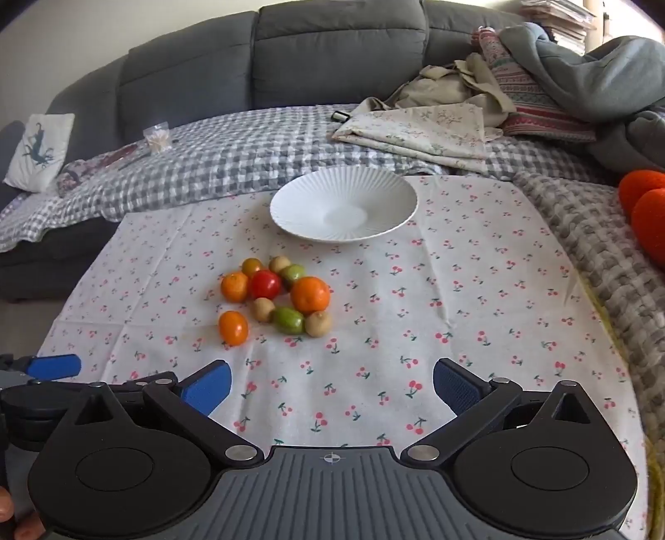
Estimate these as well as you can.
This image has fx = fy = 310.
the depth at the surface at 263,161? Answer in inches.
23.1 in

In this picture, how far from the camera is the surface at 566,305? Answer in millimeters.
328 mm

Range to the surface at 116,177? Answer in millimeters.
564 mm

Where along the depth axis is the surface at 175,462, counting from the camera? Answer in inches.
1.9 in

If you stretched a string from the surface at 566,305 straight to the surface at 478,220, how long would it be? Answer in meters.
0.216 m

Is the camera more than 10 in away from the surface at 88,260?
Yep

